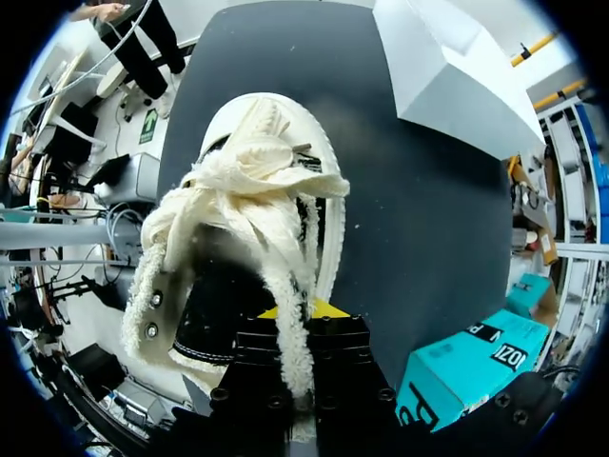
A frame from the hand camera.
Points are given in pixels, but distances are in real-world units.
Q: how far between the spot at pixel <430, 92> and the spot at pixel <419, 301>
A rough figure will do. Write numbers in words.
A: Three hundred sixty-three millimetres
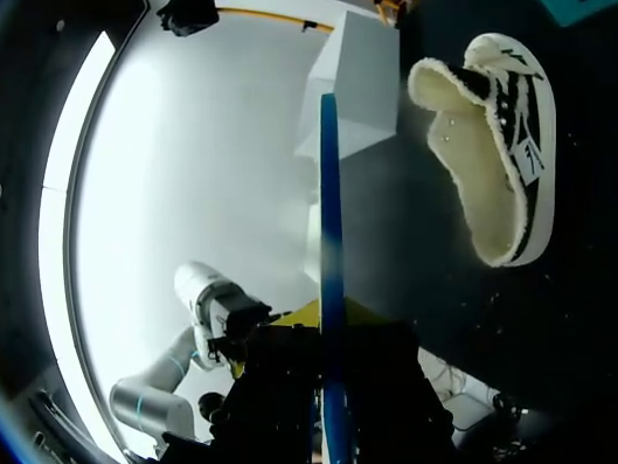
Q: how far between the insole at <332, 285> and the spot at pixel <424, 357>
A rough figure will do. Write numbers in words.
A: One thousand five hundred eight millimetres
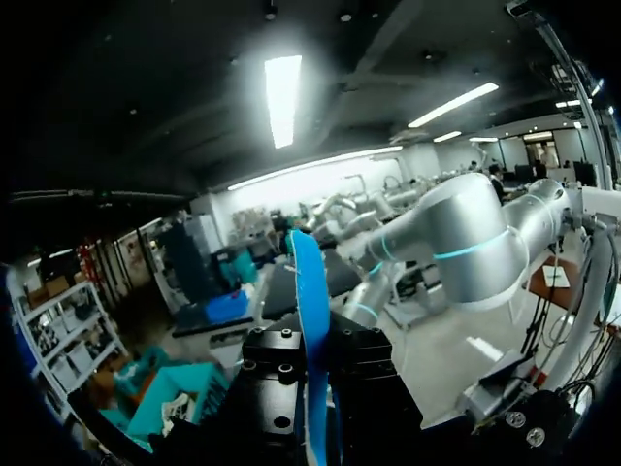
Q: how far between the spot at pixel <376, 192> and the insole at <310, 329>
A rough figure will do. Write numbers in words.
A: One thousand two hundred forty-five millimetres
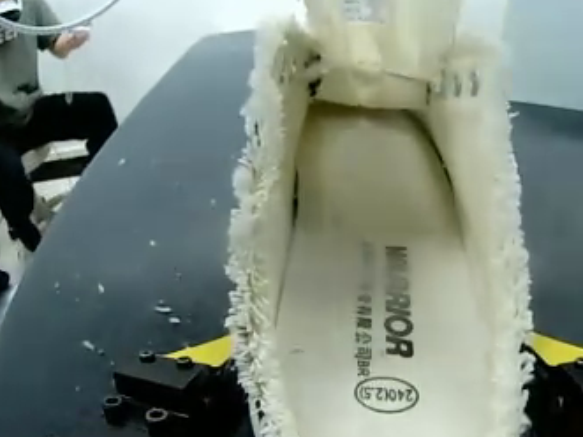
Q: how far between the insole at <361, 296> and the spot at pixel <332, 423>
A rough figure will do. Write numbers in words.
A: Forty-four millimetres
